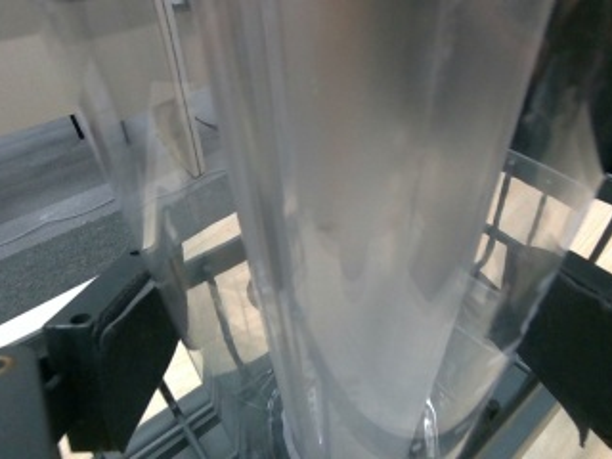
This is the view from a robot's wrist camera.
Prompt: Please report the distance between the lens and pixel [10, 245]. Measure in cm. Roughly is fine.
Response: 134 cm.

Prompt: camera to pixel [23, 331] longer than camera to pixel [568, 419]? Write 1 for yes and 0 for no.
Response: 1

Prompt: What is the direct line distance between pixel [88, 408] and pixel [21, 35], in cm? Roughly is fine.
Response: 139 cm.

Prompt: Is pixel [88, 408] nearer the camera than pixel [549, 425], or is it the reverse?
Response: Pixel [88, 408].

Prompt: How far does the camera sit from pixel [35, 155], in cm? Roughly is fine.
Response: 176 cm.

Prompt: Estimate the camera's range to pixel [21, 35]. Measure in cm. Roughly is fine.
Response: 112 cm.

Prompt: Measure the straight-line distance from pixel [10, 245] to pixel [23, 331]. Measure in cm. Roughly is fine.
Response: 134 cm.

